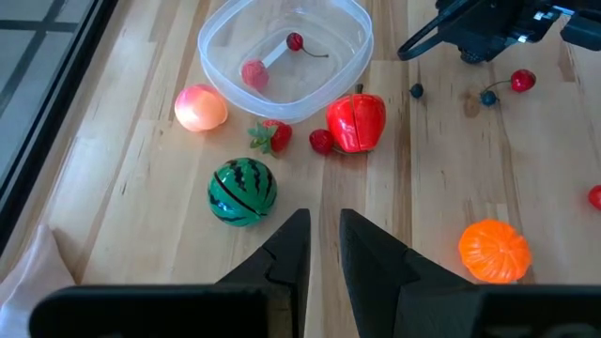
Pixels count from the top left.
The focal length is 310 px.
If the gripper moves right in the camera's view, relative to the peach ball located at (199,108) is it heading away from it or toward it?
away from it
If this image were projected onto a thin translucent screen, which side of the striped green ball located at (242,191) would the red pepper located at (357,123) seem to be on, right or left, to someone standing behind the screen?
left
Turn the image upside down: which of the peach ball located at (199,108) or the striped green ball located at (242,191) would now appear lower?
the peach ball
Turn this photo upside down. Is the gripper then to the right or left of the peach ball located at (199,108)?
left
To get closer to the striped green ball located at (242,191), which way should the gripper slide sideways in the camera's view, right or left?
left
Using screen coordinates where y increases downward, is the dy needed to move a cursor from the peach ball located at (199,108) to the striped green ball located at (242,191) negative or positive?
positive
